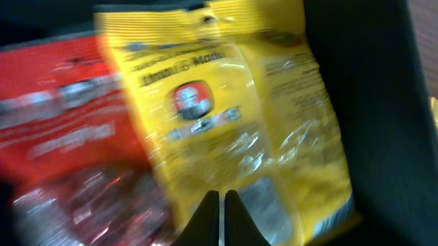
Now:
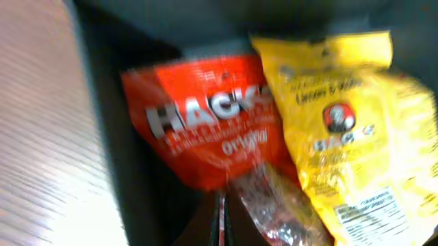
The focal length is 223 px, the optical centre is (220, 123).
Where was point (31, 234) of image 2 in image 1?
out of view
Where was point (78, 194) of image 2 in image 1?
out of view
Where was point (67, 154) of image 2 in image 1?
out of view
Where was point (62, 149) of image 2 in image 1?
out of view
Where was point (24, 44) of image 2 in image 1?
out of view
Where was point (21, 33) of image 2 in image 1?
out of view
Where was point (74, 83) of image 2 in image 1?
out of view
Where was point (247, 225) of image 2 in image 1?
on the gripper
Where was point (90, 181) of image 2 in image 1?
out of view
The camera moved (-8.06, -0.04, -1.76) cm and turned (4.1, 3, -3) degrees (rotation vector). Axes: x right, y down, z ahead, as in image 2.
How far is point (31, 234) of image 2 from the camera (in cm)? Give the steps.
Same point in image 1: out of view, so can't triangulate
Estimated depth: about 13.8 cm
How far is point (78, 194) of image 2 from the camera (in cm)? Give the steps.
Same point in image 1: out of view, so can't triangulate
Estimated depth: about 14.2 cm
